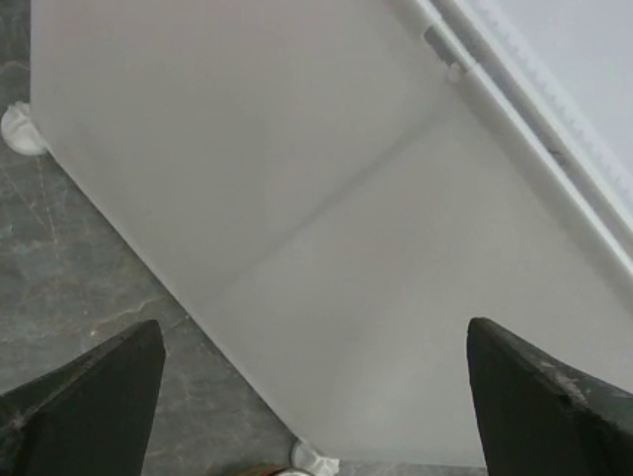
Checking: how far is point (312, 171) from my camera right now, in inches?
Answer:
roughly 8.3 inches
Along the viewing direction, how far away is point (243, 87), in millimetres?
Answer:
roughly 209 millimetres
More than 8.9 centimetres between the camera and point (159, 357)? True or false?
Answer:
true
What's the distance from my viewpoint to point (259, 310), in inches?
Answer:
roughly 12.4 inches
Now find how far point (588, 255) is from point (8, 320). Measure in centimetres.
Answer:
roughly 33.4 centimetres
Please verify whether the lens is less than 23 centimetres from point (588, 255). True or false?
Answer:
true
